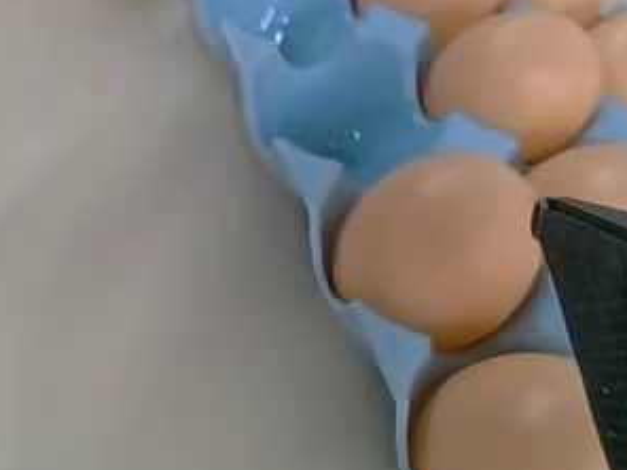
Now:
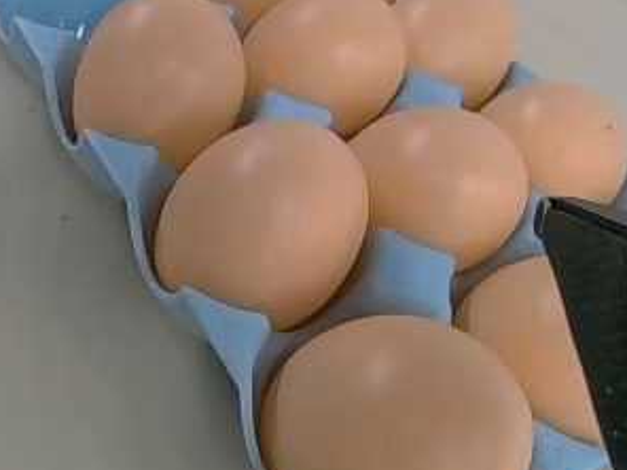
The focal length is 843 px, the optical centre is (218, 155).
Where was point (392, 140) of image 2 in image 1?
[576, 175]
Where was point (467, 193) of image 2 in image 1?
out of view
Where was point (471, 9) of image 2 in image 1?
out of view
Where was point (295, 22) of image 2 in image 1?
[491, 43]
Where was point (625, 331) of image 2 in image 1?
on the gripper
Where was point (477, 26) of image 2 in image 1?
out of view
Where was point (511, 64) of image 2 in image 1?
out of view
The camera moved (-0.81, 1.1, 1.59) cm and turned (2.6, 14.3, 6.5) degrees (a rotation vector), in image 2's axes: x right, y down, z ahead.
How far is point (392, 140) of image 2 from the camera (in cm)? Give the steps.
In image 1: (576, 175)
Lens distortion: small
Corrected for the turn = (576, 175) rotated by (-2.6, -14.3, -6.5) degrees = (350, 184)
Parallax in y = 184 - 140 = 44 px
Pixels from centre = 184 - 155 = 29 px
Depth = (focal length * move down - pixels from centre * move ahead) / parallax = (843 * 1.1 - 29 * 1.59) / 44 = (927.3 - 46.11) / 44 = 881.19 / 44 = 20.0 cm
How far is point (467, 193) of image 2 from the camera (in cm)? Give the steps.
In image 1: out of view, so can't triangulate
Estimated depth ≈ 19.2 cm
